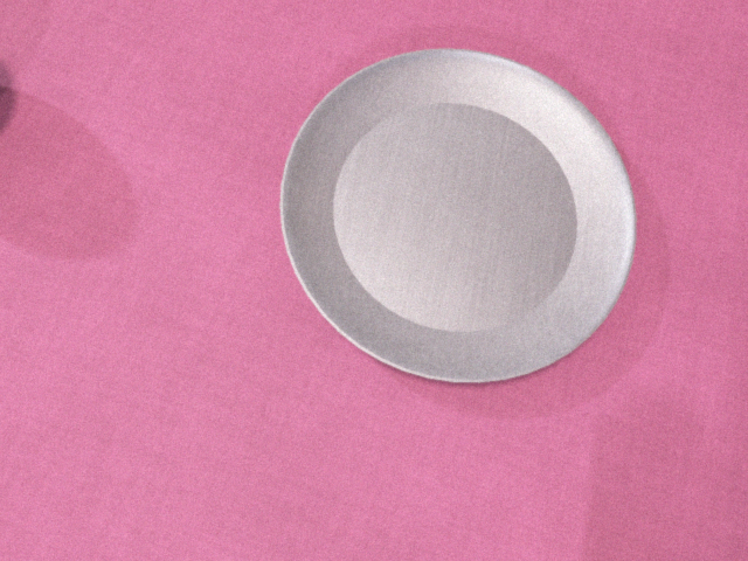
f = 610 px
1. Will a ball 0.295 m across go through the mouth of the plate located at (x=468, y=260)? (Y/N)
N.
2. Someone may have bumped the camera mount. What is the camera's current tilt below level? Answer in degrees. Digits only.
73
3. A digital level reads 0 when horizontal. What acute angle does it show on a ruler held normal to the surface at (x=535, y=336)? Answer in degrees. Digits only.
69
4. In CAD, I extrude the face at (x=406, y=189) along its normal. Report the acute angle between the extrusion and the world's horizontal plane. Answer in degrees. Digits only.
90
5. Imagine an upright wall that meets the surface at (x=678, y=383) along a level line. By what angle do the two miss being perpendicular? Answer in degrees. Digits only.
0
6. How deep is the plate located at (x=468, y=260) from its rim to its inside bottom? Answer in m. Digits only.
0.009
